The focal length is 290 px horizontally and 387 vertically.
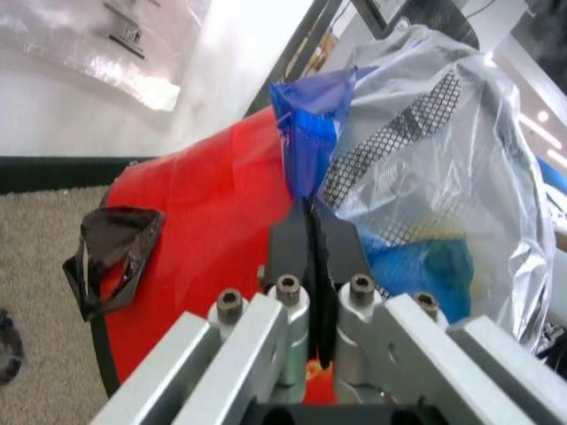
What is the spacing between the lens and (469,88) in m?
0.159

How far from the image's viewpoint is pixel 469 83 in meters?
0.160

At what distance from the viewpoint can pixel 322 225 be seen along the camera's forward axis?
0.393 ft

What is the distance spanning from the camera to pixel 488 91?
0.519 feet

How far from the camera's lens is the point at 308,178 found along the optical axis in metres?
0.145

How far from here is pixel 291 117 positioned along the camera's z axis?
0.147 meters

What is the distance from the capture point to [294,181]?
148 mm
